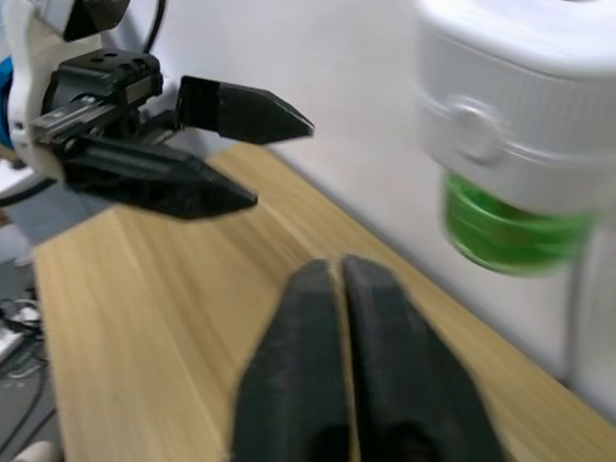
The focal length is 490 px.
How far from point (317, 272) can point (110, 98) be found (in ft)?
0.53

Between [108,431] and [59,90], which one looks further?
[108,431]

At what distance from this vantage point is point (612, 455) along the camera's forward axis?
0.30 meters

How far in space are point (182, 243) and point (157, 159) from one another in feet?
1.11

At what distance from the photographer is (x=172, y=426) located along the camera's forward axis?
356mm

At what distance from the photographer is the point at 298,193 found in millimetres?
538

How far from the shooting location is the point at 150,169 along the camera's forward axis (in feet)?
0.58

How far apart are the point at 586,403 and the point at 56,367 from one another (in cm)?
41.5

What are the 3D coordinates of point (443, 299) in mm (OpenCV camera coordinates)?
(113, 58, 414)

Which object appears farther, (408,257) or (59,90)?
(408,257)

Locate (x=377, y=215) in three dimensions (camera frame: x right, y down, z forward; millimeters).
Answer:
(63, -13, 456)

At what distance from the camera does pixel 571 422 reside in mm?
323

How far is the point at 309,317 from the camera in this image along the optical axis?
0.242ft

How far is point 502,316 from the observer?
35.5 centimetres

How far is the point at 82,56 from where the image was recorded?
0.22m

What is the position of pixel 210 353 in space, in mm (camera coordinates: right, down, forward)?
(-79, 99, 396)

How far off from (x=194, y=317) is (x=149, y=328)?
0.04 metres

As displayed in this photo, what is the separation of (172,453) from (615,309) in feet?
0.96

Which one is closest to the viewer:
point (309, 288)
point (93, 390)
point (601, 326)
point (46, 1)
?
point (309, 288)

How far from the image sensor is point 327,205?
510mm

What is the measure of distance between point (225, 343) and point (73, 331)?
161mm

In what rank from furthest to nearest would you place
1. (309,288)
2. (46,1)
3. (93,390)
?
(93,390) → (46,1) → (309,288)

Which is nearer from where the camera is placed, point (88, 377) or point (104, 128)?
point (104, 128)
